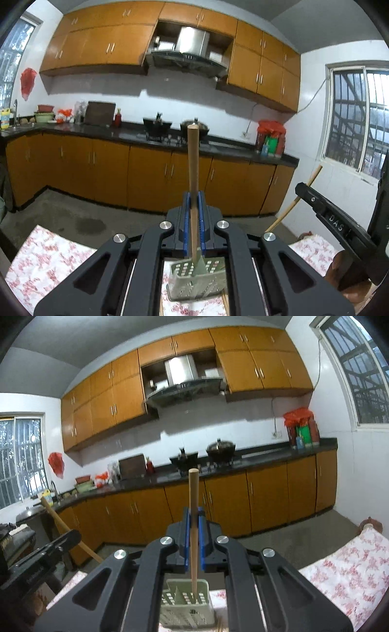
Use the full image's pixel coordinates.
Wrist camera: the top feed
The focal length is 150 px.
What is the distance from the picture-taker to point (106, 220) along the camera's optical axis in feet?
3.853

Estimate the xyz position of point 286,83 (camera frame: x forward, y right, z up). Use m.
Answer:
(1.535, 1.224, 0.990)

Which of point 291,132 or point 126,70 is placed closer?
point 126,70

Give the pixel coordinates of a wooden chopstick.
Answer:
[193, 158]

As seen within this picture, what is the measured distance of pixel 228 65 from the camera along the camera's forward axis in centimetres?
140.7

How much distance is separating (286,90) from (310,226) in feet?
5.655

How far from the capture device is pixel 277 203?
173.7 cm

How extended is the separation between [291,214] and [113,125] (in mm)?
2535

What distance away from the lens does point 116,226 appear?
1.154m

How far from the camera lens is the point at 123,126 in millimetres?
1686

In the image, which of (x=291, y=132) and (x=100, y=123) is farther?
(x=291, y=132)

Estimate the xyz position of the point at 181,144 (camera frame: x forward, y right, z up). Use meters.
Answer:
(1.421, -0.119, 0.134)

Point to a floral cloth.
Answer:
(46, 258)

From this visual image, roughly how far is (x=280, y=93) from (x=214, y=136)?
1074 millimetres

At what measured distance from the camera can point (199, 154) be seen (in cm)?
136.4

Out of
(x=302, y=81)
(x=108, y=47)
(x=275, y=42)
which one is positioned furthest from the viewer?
(x=302, y=81)

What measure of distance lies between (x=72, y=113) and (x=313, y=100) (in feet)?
10.512

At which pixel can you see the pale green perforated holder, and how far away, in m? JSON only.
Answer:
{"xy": [187, 282], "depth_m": 0.192}

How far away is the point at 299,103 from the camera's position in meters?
1.631

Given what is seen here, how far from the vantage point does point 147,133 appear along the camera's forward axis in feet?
5.027

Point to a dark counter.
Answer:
(122,133)
